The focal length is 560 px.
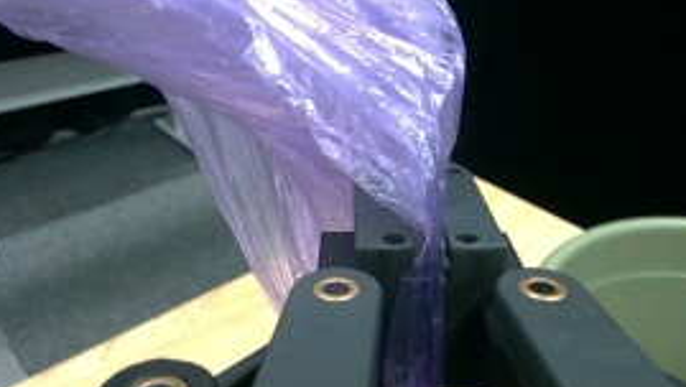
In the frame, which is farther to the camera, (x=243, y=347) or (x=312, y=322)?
(x=243, y=347)

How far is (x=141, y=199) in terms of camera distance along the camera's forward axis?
180.2 cm

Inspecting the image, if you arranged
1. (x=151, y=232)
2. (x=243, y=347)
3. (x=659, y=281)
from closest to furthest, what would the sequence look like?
1. (x=659, y=281)
2. (x=243, y=347)
3. (x=151, y=232)

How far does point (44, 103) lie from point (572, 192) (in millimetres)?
1799

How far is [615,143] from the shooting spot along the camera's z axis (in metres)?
1.120

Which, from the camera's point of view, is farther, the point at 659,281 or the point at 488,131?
the point at 488,131

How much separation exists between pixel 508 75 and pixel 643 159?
0.376 metres

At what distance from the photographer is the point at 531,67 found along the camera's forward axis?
4.111 feet

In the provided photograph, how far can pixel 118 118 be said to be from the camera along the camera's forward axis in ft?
7.355

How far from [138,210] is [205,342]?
55.21 inches

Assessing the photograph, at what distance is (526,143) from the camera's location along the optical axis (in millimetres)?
1310

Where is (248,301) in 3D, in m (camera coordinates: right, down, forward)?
(-0.084, 0.097, 0.501)

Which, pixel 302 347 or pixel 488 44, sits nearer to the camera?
pixel 302 347

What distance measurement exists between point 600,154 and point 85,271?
131.7cm

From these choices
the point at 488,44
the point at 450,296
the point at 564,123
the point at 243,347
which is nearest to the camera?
the point at 450,296

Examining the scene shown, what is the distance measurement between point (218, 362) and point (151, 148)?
1.778m

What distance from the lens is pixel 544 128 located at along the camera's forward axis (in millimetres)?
1258

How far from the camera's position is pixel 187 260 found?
61.14 inches

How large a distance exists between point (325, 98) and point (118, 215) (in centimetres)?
176.5

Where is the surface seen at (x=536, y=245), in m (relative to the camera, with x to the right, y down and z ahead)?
(0.211, 0.057, 0.593)

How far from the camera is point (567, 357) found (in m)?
0.059

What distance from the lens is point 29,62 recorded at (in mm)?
1760

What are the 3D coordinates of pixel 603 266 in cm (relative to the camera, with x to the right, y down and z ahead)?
(13.2, 3.7, 27.4)
